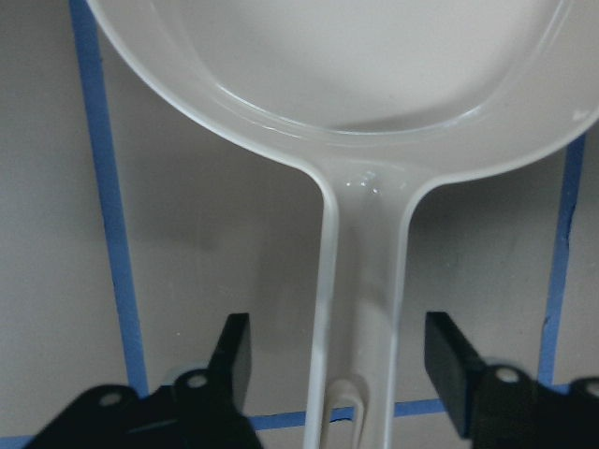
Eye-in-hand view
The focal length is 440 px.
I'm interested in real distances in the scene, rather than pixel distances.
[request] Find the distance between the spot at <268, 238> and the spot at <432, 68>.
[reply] Roughly 0.116 metres.
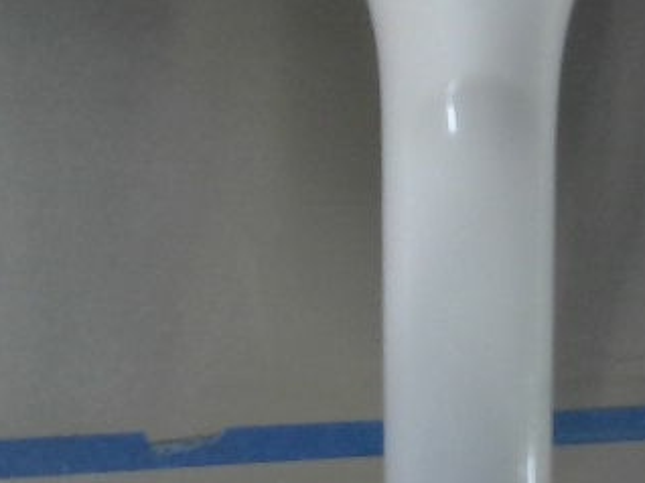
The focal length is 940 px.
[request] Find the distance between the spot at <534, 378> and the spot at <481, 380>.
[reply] Roughly 0.008 metres.
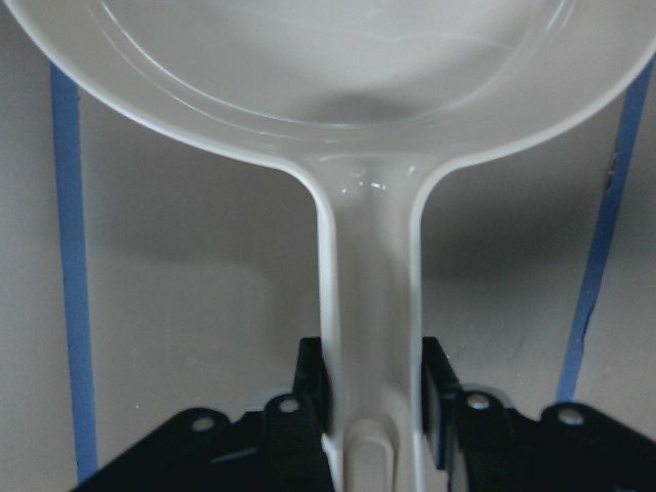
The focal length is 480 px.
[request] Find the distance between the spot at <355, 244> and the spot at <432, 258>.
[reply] Roughly 0.087 metres.
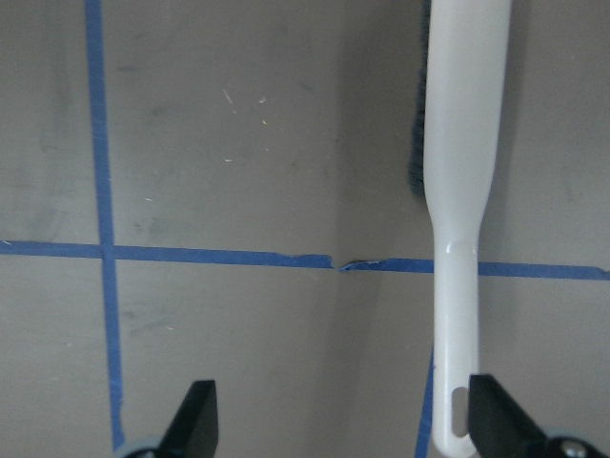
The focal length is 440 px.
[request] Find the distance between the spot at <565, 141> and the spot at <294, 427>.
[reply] Roughly 0.279 metres.
